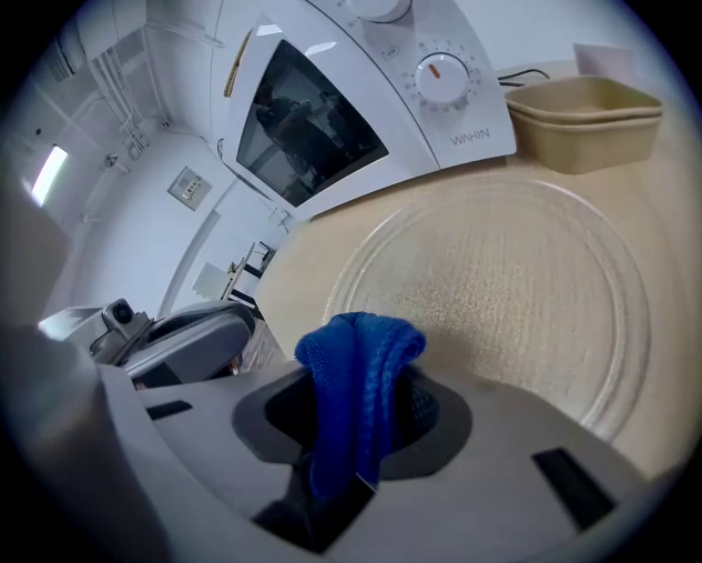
**Question:** Can you tell me which is farther away, the surface at 476,365 or the surface at 321,234?
**Answer:** surface at 321,234

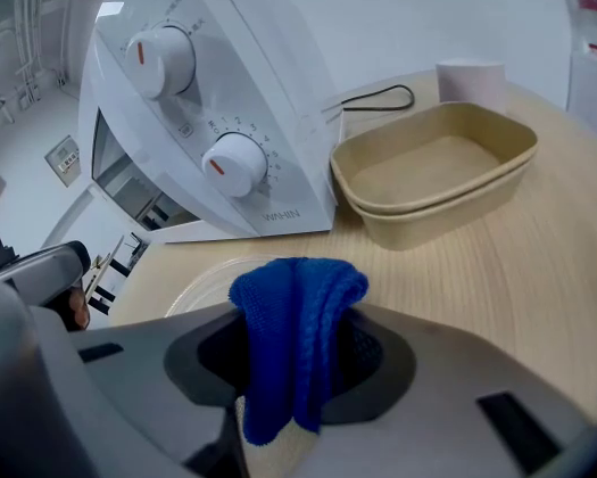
**Question:** Can you tell me which is farther away, the folded blue cloth near 292,339 or the microwave near 199,123?
**Answer:** microwave

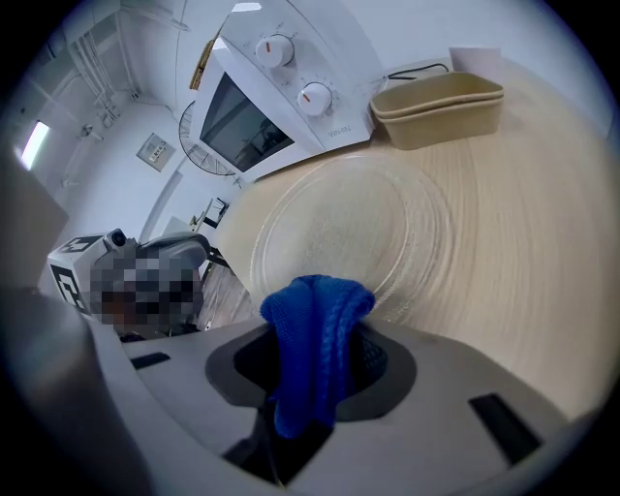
**Question:** Can you tell me which is farther away, the surface at 272,242 or the surface at 445,244?
**Answer:** surface at 272,242

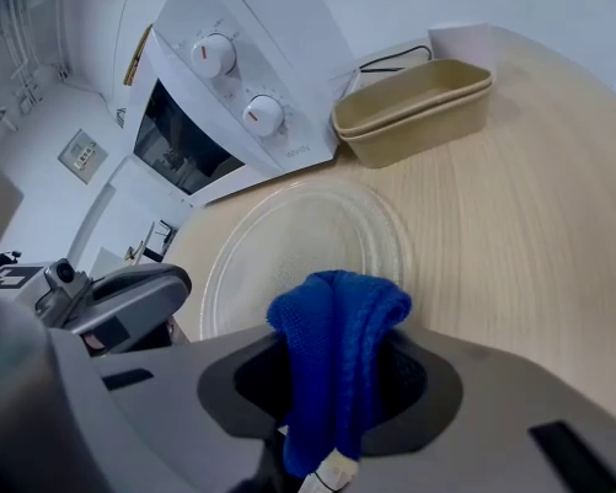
**Question:** Can you tell me which is farther away, the surface at 418,240 or the surface at 242,312?
**Answer:** surface at 242,312

